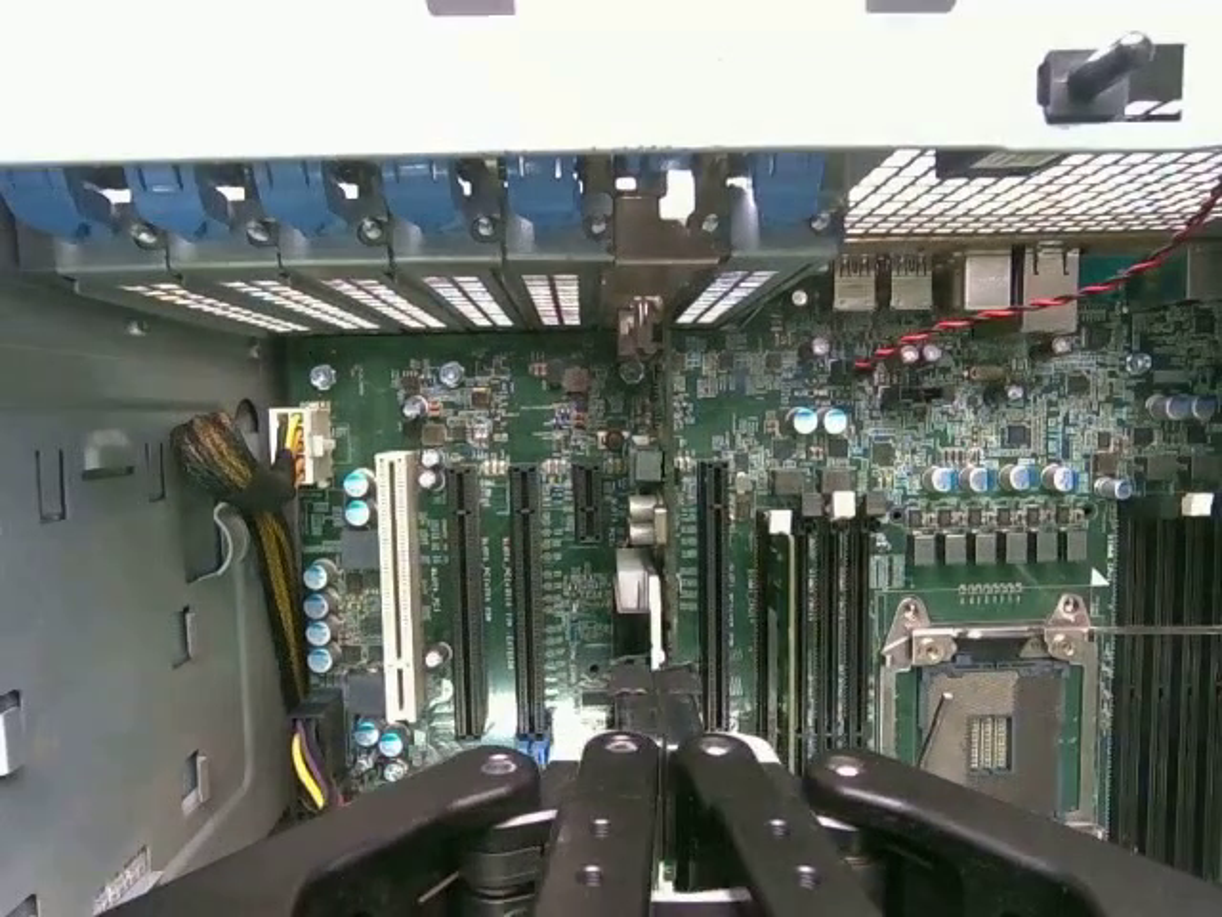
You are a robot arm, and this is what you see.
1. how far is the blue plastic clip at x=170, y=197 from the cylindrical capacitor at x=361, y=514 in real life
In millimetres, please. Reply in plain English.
Best guess: 132mm.
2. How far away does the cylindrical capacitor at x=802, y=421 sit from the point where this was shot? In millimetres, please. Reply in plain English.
240mm, roughly.
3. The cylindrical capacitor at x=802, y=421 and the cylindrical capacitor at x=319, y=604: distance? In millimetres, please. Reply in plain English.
~165mm
